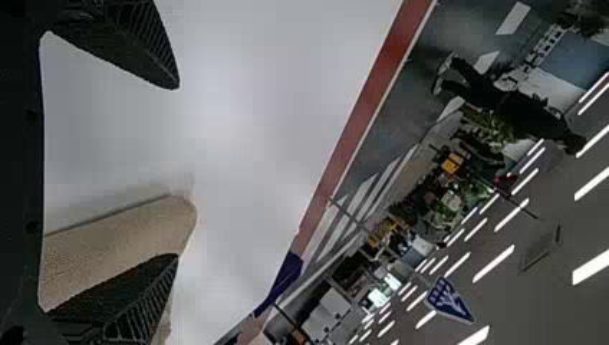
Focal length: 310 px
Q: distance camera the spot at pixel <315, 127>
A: approximately 49.8 centimeters
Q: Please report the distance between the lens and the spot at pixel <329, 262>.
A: approximately 747.7 centimeters
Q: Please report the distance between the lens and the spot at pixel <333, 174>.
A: approximately 368.5 centimeters
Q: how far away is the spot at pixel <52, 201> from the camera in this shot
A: approximately 24.0 centimeters
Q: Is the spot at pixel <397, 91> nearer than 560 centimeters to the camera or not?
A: yes
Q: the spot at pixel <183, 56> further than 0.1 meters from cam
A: yes
